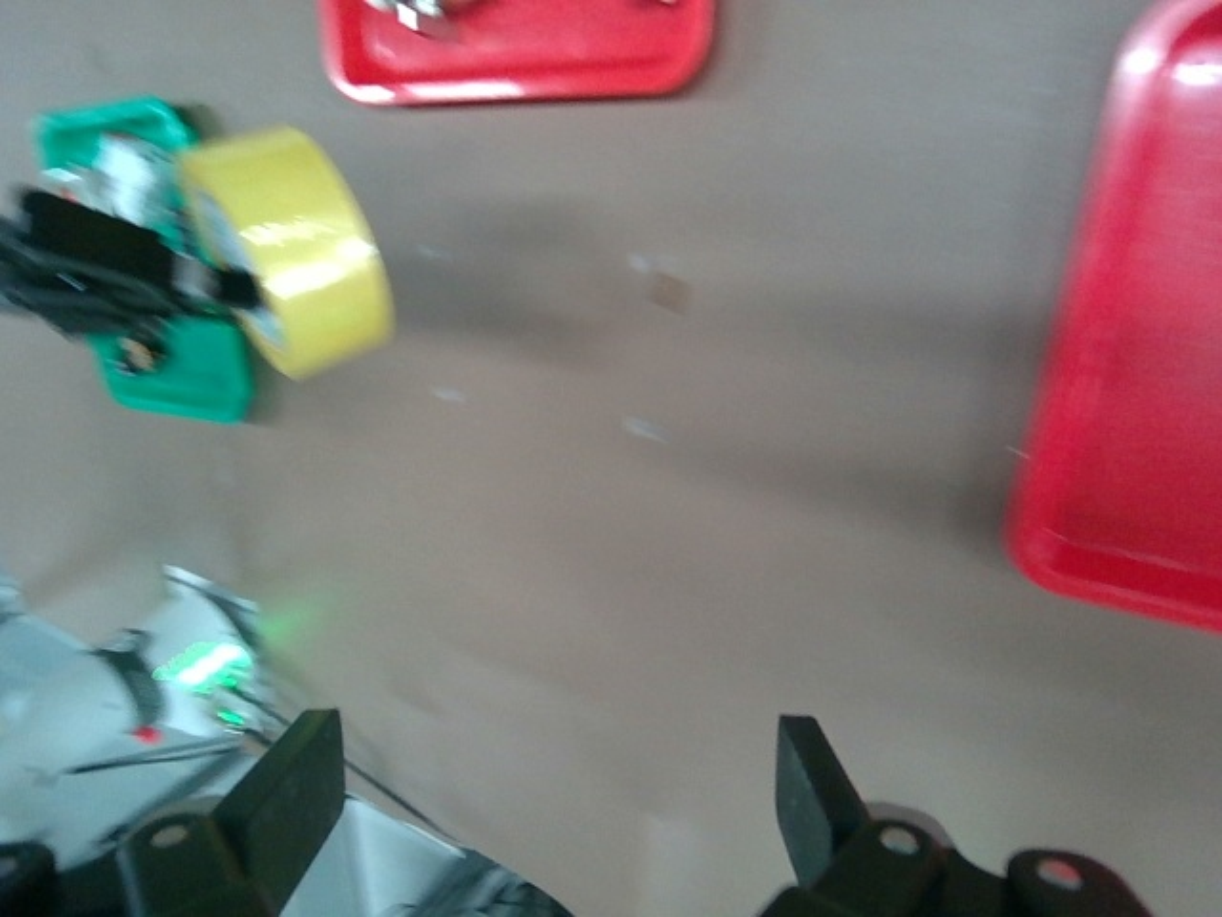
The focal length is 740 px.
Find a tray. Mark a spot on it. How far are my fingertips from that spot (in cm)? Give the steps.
Where the fingertips would meet: pixel (567, 730), depth ≈ 16.4 cm
Tray: pixel (1129, 384), depth ≈ 42.8 cm
Forward = object depth - fingertip depth = 42.8 - 16.4 = 26.4 cm
Right of the fingertips ≈ 31.1 cm
Down from the fingertips ≈ -10.4 cm
Total distance = √(forward² + right² + down²) = √(26.4² + 31.1² + (-10.4)²) = 42.1 cm
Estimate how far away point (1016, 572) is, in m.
0.497
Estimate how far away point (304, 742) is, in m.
0.133
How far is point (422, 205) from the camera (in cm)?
63.5
